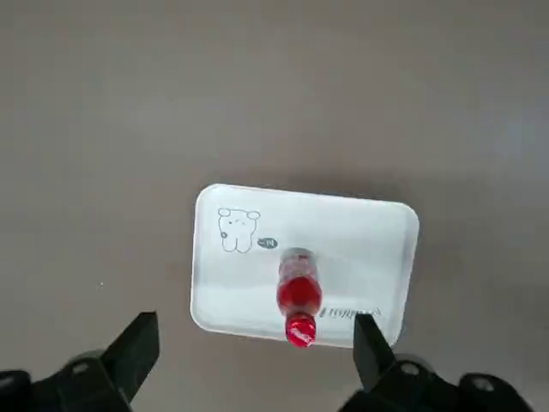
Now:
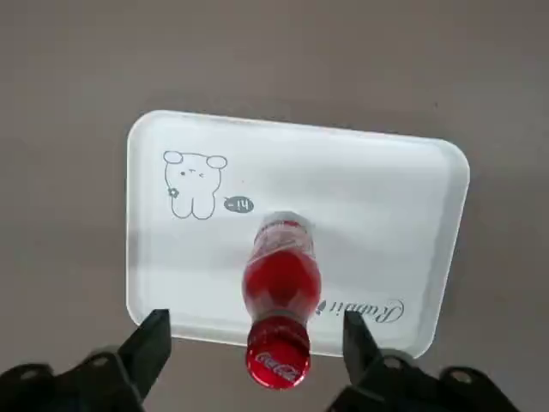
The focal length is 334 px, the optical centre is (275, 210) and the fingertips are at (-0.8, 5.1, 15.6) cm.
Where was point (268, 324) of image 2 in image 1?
[294, 315]
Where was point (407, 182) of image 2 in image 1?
[377, 229]
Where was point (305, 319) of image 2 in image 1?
[314, 315]
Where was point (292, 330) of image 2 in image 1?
[307, 318]
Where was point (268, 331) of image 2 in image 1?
[295, 318]
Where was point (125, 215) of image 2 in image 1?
[192, 250]
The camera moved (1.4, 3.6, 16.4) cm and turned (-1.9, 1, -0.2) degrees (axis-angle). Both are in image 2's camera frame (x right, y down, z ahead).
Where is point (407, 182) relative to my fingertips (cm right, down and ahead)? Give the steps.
In image 1: (377, 229)
Lens distortion: small
With the camera's turn undone = (377, 229) rotated by (1.9, -1, 0.2) degrees = (370, 218)
Shift in x = 370 − 407 = -37 px
Pixels from centre = 370 − 275 = 95 px
Depth = (focal length × move right − pixels from centre × move ahead) ÷ shift = (334 × 1.4 − 95 × 16.4) ÷ (-37) = (467.6 − 1558) ÷ (-37) = -1090.4 ÷ (-37) = 29.5 cm
Right of the camera = (x − centre x) × depth ÷ focal length = (407 − 275) × 29.5 ÷ 334 = 11.7 cm
Down from the camera = (y − centre y) × depth ÷ focal length = (182 − 210) × 29.5 ÷ 334 = -2.5 cm
Offset = (right, down, depth) − fingertips = (11.7, -2.5, 29.5) − (-0.8, 5.1, 15.6) = (12.5, -7.6, 13.9) cm
Between the fingers? no
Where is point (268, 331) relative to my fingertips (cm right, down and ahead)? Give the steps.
In image 1: (295, 318)
Lens distortion: small
With the camera's turn undone = (295, 318) rotated by (1.9, -1, 0.2) degrees = (289, 306)
Shift in y = 306 − 331 = -25 px
Pixels from centre = 306 − 210 = 96 px
Depth = (focal length × move down − pixels from centre × move ahead) ÷ shift = (334 × 3.6 − 96 × 16.4) ÷ (-25) = (1202.4 − 1574.4) ÷ (-25) = -372 ÷ (-25) = 14.9 cm
Right of the camera = (x − centre x) × depth ÷ focal length = (268 − 275) × 14.9 ÷ 334 = -0.3 cm
Down from the camera = (y − centre y) × depth ÷ focal length = (331 − 210) × 14.9 ÷ 334 = 5.4 cm
Offset = (right, down, depth) − fingertips = (-0.3, 5.4, 14.9) − (-0.8, 5.1, 15.6) = (0.5, 0.3, -0.7) cm
Between the fingers? yes
